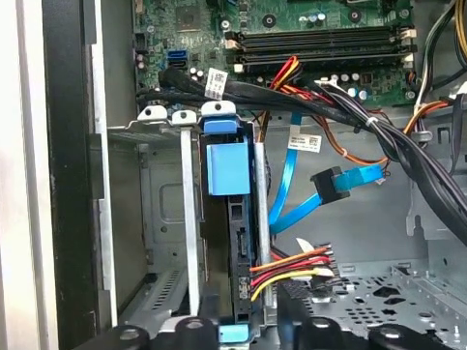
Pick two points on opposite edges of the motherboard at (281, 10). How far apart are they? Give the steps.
True span: about 24.2 cm
Edge pixels: (133, 10), (410, 10)
Span in pixels = 410 - 133 = 277 px
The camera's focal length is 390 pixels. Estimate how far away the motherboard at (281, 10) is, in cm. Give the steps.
Distance from the camera = focal length * true span / span in pixels = 390 * 24.2 / 277 = 34.1 cm
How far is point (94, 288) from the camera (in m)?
0.181
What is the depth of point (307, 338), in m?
0.103
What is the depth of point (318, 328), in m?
0.109
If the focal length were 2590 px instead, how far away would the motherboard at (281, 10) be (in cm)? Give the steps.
Distance from the camera = focal length * true span / span in pixels = 2590 * 24.2 / 277 = 226.3 cm
